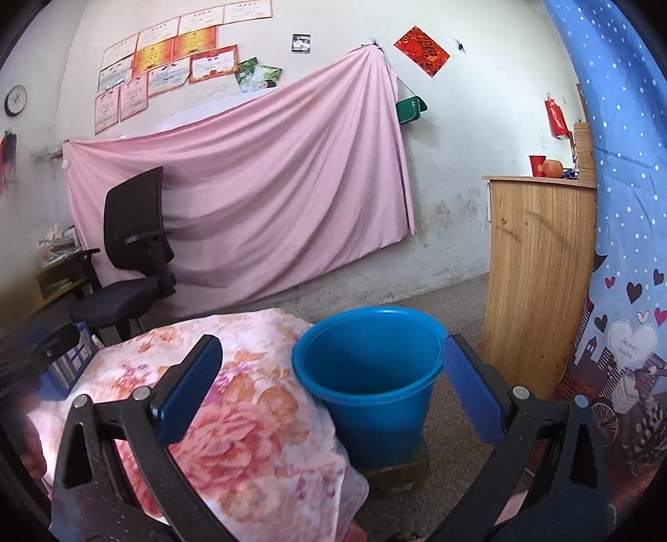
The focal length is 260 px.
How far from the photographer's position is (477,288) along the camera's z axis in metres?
1.433

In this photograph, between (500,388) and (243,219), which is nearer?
(500,388)

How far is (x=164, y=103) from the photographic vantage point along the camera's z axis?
0.924 metres

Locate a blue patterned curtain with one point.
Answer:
(625,292)

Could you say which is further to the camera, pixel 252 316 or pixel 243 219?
pixel 243 219

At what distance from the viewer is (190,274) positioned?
110.9cm

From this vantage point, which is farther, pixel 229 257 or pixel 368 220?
pixel 368 220

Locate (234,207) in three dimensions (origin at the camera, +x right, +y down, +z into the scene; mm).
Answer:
(-436, -267, 1103)

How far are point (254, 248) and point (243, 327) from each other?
758 mm

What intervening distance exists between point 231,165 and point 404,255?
1.034m

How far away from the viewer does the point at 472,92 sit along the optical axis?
1.243m

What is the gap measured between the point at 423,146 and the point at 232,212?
3.571 feet

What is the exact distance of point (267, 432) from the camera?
215 mm

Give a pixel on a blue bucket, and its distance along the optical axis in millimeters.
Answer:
(369,375), 543 millimeters

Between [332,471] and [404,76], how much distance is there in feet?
5.489

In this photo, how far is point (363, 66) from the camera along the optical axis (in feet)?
3.458

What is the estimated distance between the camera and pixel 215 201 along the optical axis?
1.083 meters

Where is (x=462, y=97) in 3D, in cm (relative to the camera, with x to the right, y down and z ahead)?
(87.0, -109.5, 124.0)

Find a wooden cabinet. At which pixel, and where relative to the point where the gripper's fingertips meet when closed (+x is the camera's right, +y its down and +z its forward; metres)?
(538,292), offset (0.583, 0.039, 0.405)

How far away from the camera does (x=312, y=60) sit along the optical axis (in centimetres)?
103.1
